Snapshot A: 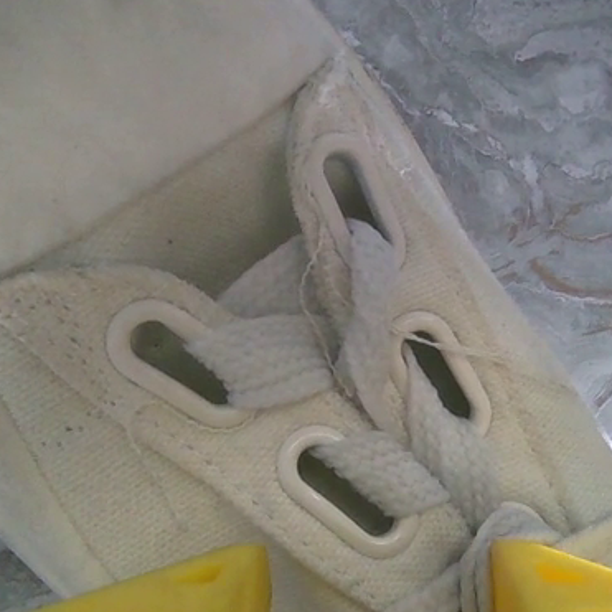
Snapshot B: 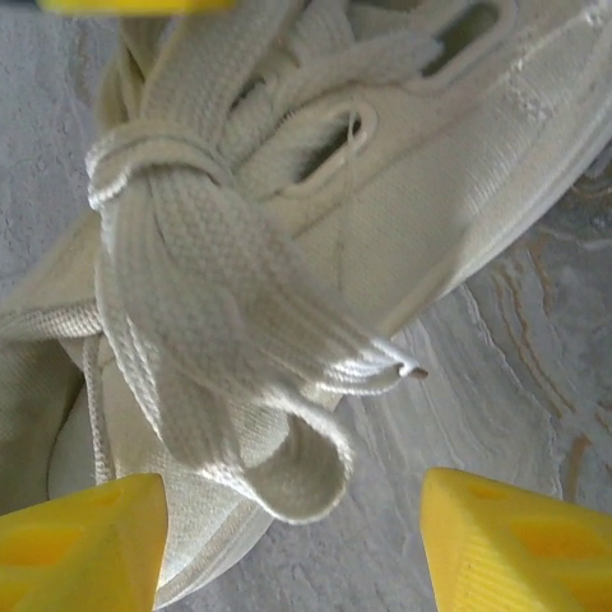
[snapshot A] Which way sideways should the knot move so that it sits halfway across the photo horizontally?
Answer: Left
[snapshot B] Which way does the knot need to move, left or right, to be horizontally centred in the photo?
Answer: Right
